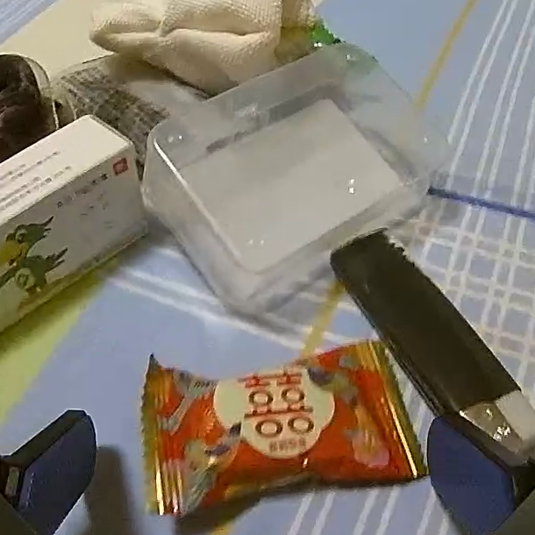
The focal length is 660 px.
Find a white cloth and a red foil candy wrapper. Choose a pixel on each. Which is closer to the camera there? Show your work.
White cloth: at (230, 17), depth ~ 21.4 cm
Red foil candy wrapper: at (328, 417), depth ~ 15.8 cm
Depths: 15.8 < 21.4
Answer: red foil candy wrapper
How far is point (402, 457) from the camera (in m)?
0.158
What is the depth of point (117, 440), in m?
0.172
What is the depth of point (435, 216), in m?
0.217
